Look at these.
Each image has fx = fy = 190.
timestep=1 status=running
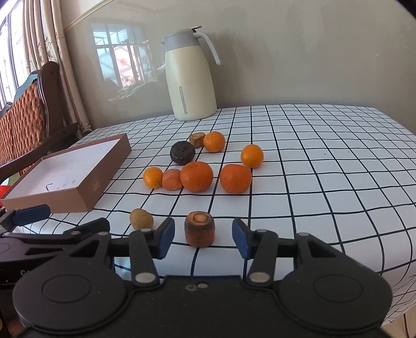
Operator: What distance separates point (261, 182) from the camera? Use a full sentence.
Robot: From where the picture was taken, point (261, 182) is about 25.1 centimeters away.
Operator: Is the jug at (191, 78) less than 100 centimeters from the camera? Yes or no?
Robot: Yes
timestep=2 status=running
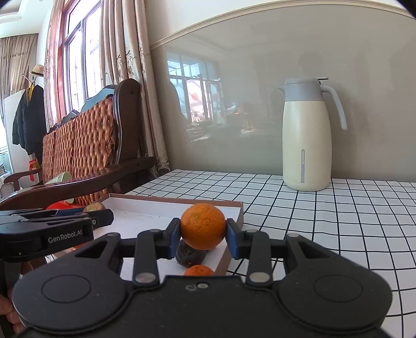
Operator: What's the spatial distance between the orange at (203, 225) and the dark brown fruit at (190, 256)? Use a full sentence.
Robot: The distance of the orange at (203, 225) from the dark brown fruit at (190, 256) is about 13.9 centimeters.
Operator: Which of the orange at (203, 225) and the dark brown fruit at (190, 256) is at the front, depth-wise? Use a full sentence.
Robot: In this photo, of the orange at (203, 225) and the dark brown fruit at (190, 256), the one closer to the camera is the orange.
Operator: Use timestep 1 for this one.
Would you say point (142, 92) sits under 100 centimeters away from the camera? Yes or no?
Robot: Yes
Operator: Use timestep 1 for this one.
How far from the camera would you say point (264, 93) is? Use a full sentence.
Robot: The camera depth at point (264, 93) is 57.6 centimeters.
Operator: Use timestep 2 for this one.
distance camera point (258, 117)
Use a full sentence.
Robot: The camera depth at point (258, 117) is 57.5 centimeters.
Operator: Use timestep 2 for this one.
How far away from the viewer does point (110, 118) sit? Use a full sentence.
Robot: Seen from the camera, point (110, 118) lies at a depth of 67.8 centimeters.
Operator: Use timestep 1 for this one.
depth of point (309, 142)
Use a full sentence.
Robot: Point (309, 142) has a depth from the camera of 32.1 centimeters.
